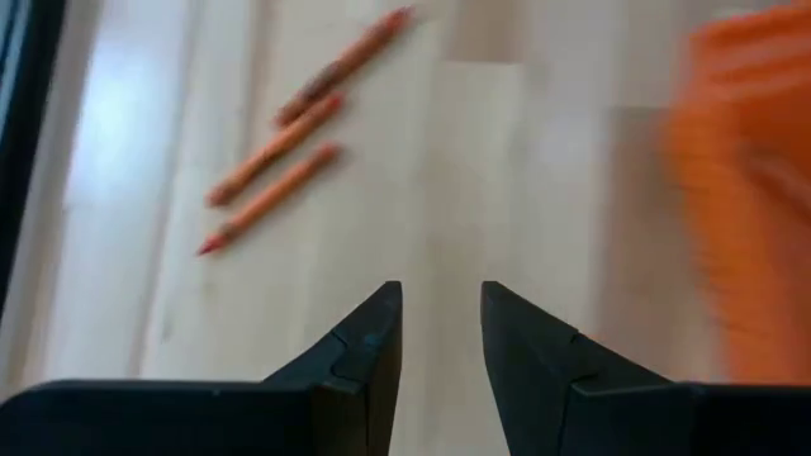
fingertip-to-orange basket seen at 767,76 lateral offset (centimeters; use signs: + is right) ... 12.8
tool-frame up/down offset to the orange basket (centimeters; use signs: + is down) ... -5.8
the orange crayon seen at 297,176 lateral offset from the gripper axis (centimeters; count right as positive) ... -6.6
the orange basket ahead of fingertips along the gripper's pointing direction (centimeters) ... 7.2
